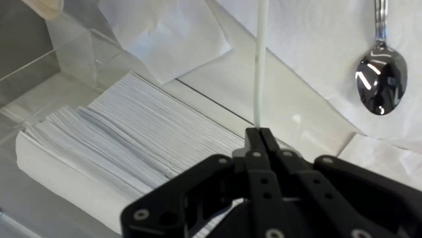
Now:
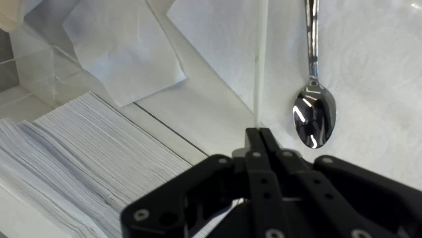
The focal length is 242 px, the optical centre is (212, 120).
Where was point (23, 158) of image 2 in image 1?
[89, 142]
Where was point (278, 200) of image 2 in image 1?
on the gripper
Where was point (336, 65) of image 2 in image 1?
[408, 21]
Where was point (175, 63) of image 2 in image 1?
[219, 35]
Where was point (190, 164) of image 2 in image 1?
[236, 135]
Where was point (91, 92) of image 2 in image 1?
[132, 72]
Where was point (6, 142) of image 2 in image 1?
[72, 129]
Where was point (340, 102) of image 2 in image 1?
[412, 63]
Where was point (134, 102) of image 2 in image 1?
[176, 78]
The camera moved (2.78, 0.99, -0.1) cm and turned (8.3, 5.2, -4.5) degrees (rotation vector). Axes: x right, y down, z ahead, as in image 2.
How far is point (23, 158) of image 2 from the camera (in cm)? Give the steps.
Match in image 1: (89, 142)
Lens distortion: small
Without the rotation = (89, 142) rotated by (-8.3, -5.2, 4.5) degrees = (54, 169)
Disparity in x = 54 - 23 = 31 px
Pixels from centre = 54 - 212 = -158 px
Depth = (focal length × move right - pixels from centre × move ahead) / disparity = (242 × 2.78 - (-158) × (-0.1)) / 31 = (672.76 - 15.8) / 31 = 656.96 / 31 = 21.2 cm
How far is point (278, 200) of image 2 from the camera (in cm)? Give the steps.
Match in image 1: it moves with the camera, so can't triangulate
Depth by eye ≈ 8.7 cm
